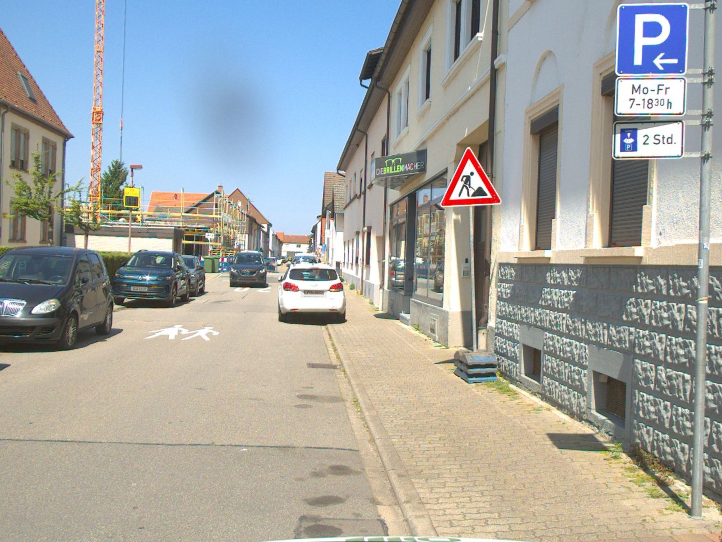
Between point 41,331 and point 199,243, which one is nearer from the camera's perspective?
point 41,331

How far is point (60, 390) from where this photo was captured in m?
8.33

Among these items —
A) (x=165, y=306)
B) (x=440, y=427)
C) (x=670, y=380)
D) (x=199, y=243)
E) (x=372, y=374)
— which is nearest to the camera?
(x=670, y=380)

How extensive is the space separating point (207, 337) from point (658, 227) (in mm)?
10750

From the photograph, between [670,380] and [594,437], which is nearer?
[670,380]

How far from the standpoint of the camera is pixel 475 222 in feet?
43.7

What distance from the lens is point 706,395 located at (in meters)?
4.92

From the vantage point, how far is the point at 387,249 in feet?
78.7

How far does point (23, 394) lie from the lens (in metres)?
8.02

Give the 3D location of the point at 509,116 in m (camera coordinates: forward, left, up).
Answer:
(9.91, -2.03, 2.01)

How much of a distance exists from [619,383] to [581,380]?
499mm

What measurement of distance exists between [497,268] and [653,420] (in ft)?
16.0

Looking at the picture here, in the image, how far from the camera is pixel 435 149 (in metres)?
15.5

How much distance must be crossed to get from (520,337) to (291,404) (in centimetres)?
297

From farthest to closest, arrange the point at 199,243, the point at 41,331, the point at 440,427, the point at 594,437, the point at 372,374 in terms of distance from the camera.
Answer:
the point at 199,243 > the point at 41,331 > the point at 372,374 > the point at 440,427 > the point at 594,437

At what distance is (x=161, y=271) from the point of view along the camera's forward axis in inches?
889

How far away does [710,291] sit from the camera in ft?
14.5

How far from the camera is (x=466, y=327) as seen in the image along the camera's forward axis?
13.3 m

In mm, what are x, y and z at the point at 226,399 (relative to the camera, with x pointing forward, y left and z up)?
(8267, 1524, -1380)

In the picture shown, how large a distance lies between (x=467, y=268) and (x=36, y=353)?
292 inches

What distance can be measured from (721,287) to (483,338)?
5.69 m

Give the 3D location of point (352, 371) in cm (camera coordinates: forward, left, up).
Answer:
(1081, 13, -141)

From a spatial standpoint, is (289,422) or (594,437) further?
(289,422)
